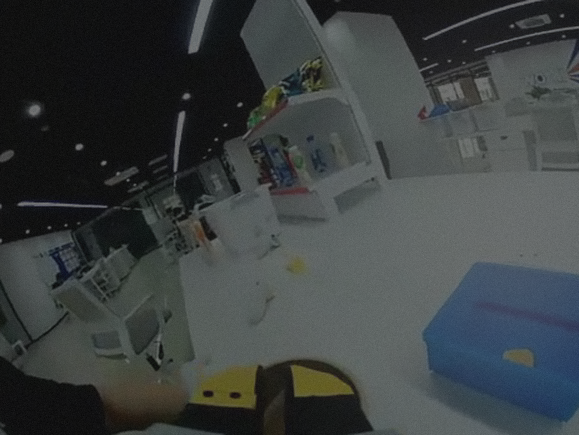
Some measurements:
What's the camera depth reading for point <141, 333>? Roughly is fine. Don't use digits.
Four feet.

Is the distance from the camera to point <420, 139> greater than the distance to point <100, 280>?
No.

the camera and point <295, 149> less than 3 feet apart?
No.

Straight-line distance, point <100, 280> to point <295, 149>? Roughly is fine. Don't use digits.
Twenty feet.

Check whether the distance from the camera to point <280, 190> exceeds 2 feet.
Yes.

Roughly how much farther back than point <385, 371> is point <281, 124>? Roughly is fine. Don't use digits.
Four feet.

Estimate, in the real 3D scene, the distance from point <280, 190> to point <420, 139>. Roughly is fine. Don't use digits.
Seven feet.

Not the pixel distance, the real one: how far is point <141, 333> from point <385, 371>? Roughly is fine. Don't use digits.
Five feet.

